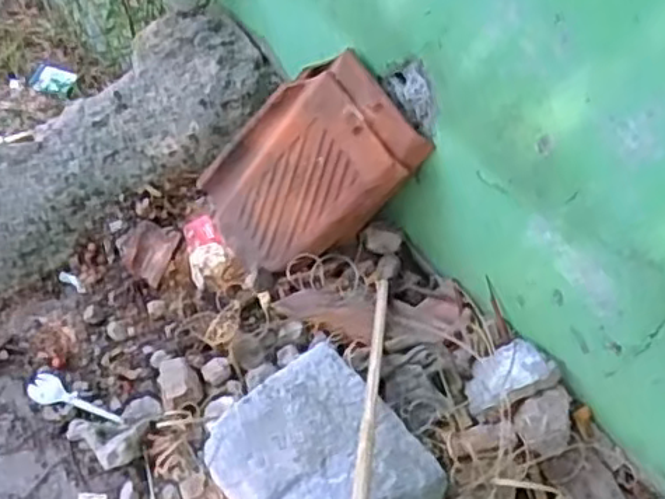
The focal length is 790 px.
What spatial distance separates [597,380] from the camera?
3.170ft

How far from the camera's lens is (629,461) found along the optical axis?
0.973 metres

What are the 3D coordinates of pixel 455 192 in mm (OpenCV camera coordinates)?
(159, -73, 1026)

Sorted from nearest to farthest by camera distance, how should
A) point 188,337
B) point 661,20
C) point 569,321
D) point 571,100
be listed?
point 661,20, point 571,100, point 569,321, point 188,337

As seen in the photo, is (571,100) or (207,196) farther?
(207,196)

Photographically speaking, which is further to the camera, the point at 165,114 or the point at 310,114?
the point at 165,114

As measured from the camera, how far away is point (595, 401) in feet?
3.243

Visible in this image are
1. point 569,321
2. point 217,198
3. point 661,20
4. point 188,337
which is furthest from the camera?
point 217,198

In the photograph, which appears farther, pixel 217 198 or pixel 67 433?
pixel 217 198

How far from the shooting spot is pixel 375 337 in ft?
3.326

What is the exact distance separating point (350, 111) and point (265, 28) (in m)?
0.315

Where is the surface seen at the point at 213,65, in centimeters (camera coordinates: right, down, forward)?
(-19.2, -29.6, 126.9)

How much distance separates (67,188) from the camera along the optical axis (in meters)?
1.172

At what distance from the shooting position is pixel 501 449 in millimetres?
939

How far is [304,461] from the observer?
2.891ft

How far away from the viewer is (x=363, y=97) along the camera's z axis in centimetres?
103.6

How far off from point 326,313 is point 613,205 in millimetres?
412

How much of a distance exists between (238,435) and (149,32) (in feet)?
2.392

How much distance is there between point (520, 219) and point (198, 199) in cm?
52.0

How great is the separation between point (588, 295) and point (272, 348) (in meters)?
0.410

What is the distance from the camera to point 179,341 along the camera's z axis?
1055 millimetres

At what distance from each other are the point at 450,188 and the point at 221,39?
1.621ft

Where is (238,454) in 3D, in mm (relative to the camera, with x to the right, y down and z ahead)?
(-106, 232, 892)
